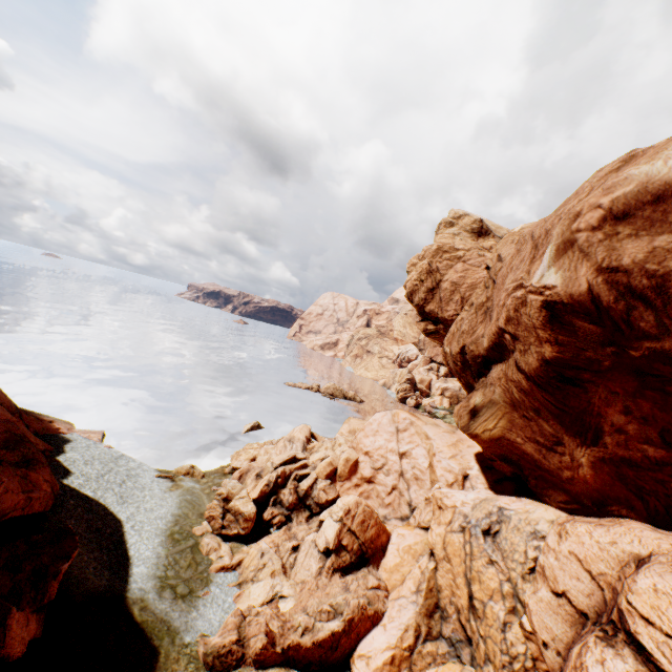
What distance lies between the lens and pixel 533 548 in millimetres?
14086

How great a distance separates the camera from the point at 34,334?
5800 cm

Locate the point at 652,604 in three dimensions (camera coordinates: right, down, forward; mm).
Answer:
(8693, 7367, 9227)

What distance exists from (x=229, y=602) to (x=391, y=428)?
14.3 meters

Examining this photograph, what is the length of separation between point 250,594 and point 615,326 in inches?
837

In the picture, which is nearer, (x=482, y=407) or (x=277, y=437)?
(x=482, y=407)

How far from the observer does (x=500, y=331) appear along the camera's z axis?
15.1m

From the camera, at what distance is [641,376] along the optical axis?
36.3ft

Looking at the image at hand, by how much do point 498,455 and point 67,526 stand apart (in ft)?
69.0

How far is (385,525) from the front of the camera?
2286 cm

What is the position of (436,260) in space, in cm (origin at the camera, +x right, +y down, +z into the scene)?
(1577, -1181, 5284)

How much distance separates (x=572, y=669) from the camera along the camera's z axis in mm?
10047

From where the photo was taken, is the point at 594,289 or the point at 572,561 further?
the point at 572,561

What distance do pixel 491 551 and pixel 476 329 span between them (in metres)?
11.2

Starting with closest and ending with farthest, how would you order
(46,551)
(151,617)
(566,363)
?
(566,363), (46,551), (151,617)

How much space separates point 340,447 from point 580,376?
19110 millimetres

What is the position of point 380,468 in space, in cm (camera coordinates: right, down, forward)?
(330, 981, 2483)

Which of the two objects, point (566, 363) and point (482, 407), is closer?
point (566, 363)

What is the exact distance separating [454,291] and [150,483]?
43307 millimetres

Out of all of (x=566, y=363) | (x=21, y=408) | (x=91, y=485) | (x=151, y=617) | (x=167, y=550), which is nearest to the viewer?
(x=566, y=363)

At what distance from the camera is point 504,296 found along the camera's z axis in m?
14.7

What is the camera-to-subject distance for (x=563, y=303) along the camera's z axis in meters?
11.9

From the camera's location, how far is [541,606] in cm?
1295
